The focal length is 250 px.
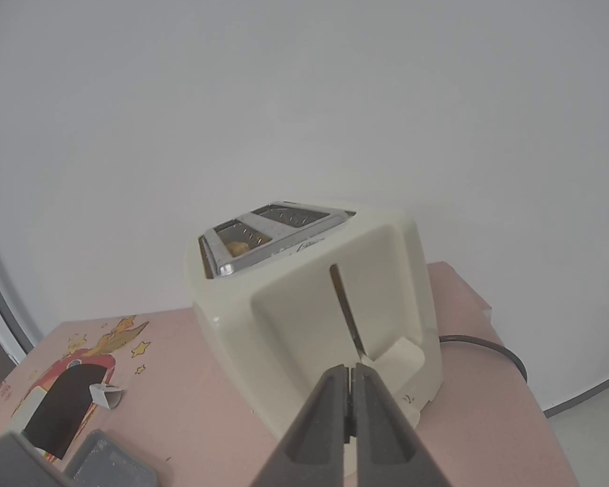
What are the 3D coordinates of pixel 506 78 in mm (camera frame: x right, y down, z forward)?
(263, -231, 220)

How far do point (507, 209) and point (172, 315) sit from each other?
2.044 ft

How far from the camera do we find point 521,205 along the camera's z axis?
27.8 cm

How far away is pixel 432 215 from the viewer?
1.045 ft

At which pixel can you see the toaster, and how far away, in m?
[306,306], 0.102 m

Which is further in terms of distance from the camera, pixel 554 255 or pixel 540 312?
pixel 540 312

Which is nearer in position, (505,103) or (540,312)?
(505,103)

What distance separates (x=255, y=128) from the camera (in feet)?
1.017

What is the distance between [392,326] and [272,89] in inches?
12.04

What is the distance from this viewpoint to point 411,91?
0.856ft

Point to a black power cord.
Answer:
[479, 342]

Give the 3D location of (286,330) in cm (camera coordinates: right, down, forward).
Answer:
(-0.8, 3.6, 9.9)

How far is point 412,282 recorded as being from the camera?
124mm

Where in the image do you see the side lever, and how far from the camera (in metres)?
(399, 352), 0.123 metres

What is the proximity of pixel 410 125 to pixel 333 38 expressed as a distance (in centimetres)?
14.9

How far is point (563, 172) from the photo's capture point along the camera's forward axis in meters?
0.236

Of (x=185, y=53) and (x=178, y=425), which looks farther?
(x=185, y=53)

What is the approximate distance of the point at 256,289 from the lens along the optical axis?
0.094m

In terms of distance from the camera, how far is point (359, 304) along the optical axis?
0.375 ft

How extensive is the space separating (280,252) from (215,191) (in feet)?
0.864
